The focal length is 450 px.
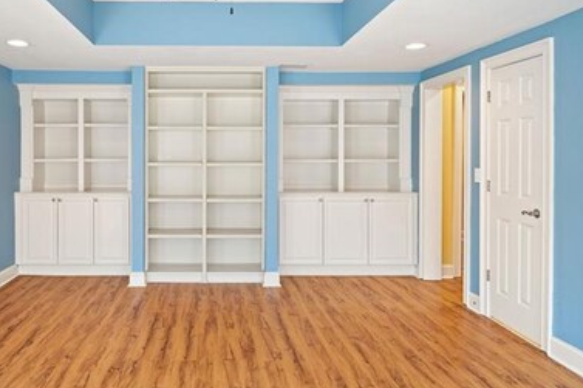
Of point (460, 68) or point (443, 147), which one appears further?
point (443, 147)

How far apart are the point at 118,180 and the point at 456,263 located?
13.1 feet

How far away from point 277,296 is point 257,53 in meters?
2.31

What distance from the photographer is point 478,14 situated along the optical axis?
3.07m

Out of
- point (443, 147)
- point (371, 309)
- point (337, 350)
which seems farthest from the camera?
point (443, 147)

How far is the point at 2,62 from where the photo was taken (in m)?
4.09

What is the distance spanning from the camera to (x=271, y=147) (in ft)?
15.5

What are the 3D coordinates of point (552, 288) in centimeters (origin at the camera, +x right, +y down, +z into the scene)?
(171, 62, 334)

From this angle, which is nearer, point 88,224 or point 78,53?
point 78,53

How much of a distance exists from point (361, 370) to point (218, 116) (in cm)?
314

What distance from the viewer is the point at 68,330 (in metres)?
3.25

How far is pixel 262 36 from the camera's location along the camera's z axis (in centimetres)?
380

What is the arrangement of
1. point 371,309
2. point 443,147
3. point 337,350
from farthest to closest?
point 443,147
point 371,309
point 337,350

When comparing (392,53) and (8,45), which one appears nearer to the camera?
(8,45)

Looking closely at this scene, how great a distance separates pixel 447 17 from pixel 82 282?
4.11 meters

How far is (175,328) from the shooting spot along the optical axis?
135 inches

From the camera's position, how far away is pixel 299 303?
420 centimetres

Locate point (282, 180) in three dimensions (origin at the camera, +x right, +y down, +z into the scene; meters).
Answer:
(-0.14, -0.17, 5.27)

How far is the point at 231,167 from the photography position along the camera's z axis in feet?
16.7

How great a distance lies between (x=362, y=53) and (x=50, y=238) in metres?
3.79

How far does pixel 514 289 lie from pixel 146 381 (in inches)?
110

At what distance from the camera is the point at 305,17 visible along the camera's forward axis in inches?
152

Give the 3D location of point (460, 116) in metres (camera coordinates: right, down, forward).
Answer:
(1.80, -0.86, 5.22)
